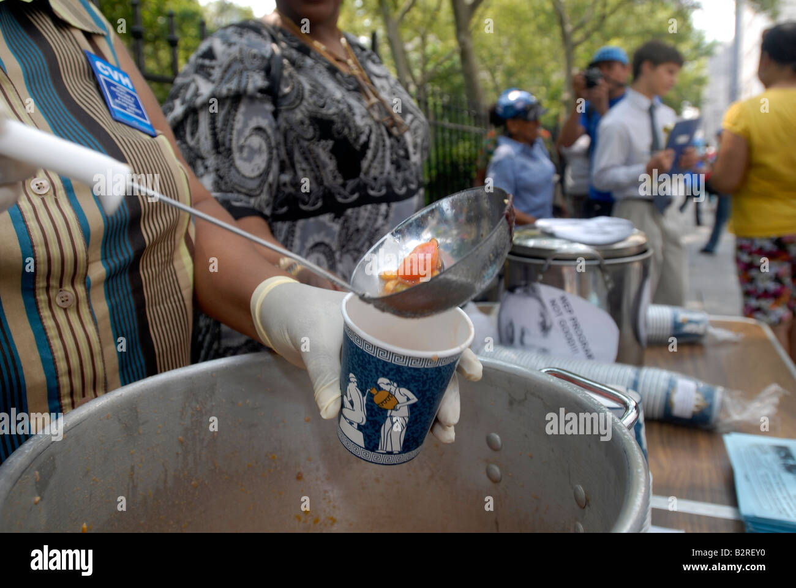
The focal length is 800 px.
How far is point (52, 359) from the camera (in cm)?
55.2
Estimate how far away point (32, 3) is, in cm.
59.9
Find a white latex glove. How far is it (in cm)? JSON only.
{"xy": [324, 343], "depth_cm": 54.7}
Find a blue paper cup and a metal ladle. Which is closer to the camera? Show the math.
Blue paper cup: at (395, 378), depth ≈ 49.0 cm
Metal ladle: at (440, 220), depth ≈ 56.7 cm
Depths: 49.0 < 56.7
Closer to the camera: blue paper cup
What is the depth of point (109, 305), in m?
0.59
